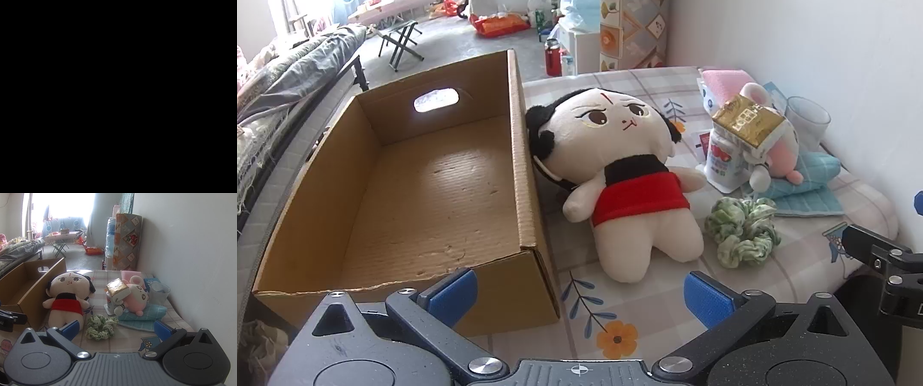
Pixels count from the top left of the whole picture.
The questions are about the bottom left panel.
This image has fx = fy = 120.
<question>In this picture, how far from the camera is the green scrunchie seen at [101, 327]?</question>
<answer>11.5 inches</answer>
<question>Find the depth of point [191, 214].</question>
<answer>11.7 inches</answer>
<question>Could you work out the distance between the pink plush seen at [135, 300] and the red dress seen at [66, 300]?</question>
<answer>7.7 inches</answer>
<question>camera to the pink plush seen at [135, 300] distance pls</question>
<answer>13.2 inches</answer>
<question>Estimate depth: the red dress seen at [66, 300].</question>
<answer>11.6 inches</answer>
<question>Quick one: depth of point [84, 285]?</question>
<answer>13.8 inches</answer>
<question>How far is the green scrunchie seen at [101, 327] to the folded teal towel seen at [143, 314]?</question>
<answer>5.0 inches</answer>
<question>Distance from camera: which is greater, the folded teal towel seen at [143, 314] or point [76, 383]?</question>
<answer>the folded teal towel seen at [143, 314]</answer>
